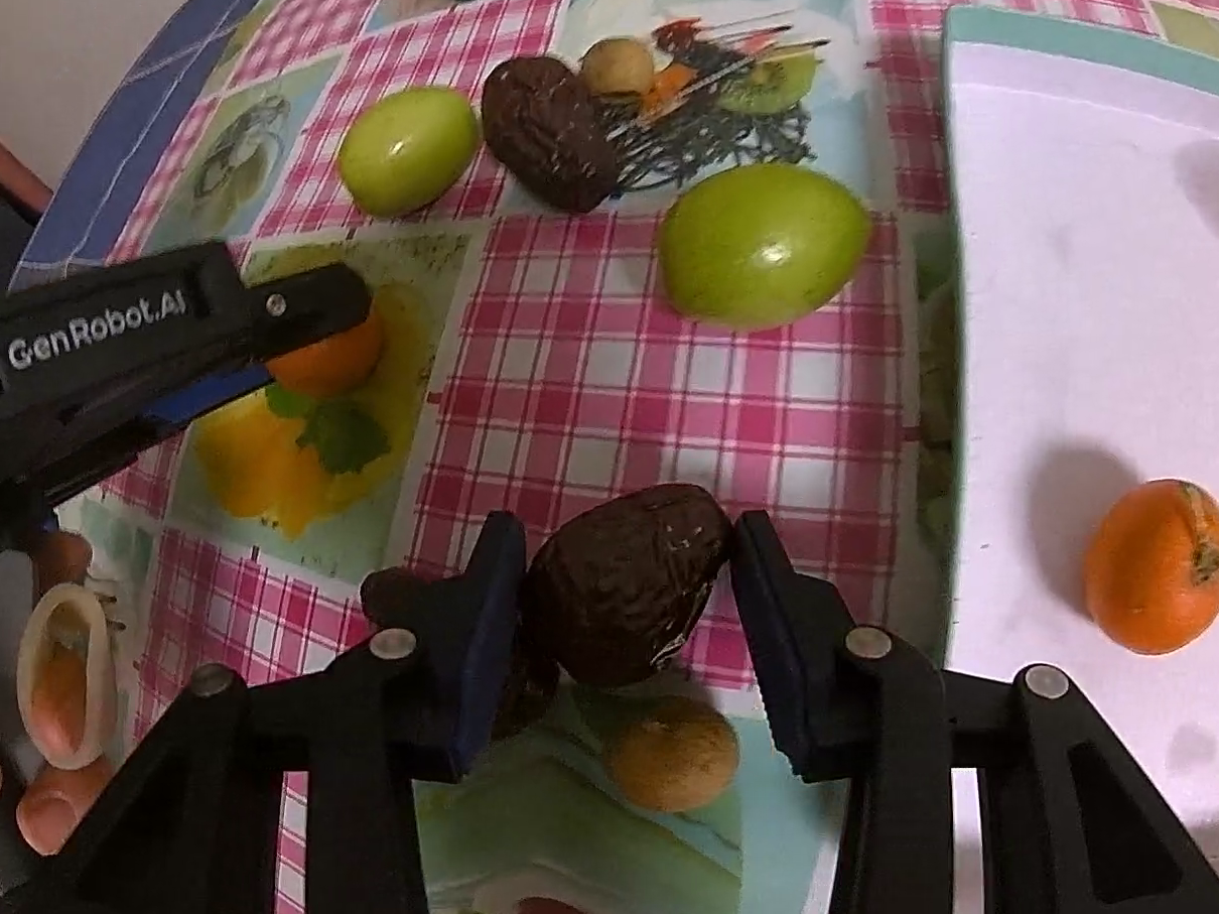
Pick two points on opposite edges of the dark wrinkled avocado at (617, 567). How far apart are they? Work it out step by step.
Physical span ≈ 3.1 cm
Edges: (564, 526), (693, 626)
Apparent span = sqrt((693 - 564)^2 + (626 - 526)^2) = 163 px
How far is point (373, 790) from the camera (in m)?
0.05
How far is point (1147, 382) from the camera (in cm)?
11.5
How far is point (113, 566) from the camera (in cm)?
19.1
